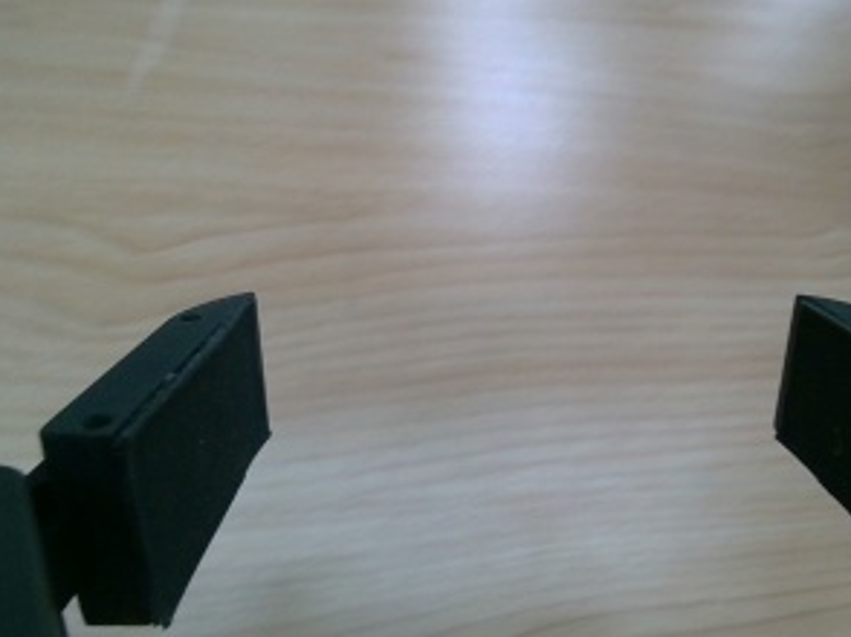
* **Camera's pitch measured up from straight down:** 36 degrees
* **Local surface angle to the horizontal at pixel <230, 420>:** 79 degrees
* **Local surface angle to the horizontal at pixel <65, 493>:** 55 degrees
